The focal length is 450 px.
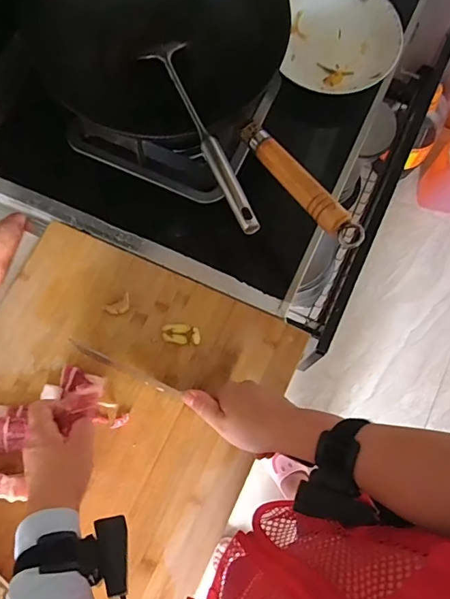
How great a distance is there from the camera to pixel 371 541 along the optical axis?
357 millimetres

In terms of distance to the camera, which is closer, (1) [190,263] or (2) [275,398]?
(2) [275,398]

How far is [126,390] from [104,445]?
0.072 meters

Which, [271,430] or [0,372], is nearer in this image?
[271,430]

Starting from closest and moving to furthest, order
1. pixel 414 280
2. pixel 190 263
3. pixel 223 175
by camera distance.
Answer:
1. pixel 223 175
2. pixel 190 263
3. pixel 414 280

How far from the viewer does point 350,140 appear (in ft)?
2.322

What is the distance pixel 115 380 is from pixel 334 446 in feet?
0.972

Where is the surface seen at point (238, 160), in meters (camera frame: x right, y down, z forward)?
(0.020, -0.195, 0.668)

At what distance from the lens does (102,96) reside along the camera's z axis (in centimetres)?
67.1

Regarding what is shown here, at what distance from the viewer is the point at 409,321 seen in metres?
1.463

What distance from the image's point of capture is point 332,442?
0.387 metres

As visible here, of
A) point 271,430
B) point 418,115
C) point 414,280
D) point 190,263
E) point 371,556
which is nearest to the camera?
point 371,556

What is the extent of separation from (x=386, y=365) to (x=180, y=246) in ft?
3.059

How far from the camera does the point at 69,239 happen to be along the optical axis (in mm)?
634

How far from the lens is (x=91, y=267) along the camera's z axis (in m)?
0.615

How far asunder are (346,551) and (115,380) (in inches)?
13.15

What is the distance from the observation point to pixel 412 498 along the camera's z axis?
0.352 metres

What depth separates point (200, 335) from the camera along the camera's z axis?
1.925 feet

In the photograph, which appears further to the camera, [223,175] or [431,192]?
[431,192]

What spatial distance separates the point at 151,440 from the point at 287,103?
1.699 feet

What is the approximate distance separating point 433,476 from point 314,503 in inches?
4.20

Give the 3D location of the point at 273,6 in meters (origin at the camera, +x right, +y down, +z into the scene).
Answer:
(0.059, -0.351, 0.587)

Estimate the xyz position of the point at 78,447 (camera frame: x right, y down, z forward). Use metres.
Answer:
(-0.148, 0.151, 0.450)
